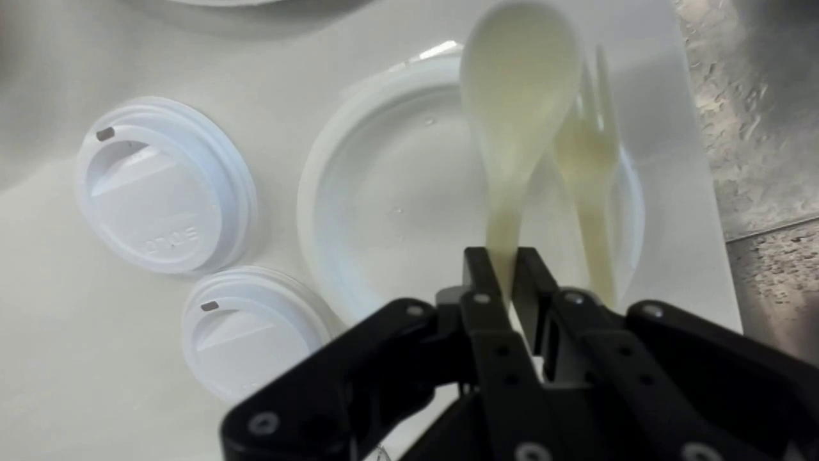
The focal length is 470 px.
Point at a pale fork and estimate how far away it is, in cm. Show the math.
Position in the image: (591, 186)
Edge pixels: (587, 64), (587, 271)
Size in the image = 271 - 64 = 207 px
Real size ≈ 8.3 cm
Depth = focal length * real size / size in the image = 470 * 8.3 / 207 = 18.8 cm
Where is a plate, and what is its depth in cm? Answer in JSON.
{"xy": [397, 204], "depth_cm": 21.6}
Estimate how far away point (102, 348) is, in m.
0.283
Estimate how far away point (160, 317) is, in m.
0.266
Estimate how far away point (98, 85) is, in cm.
21.6
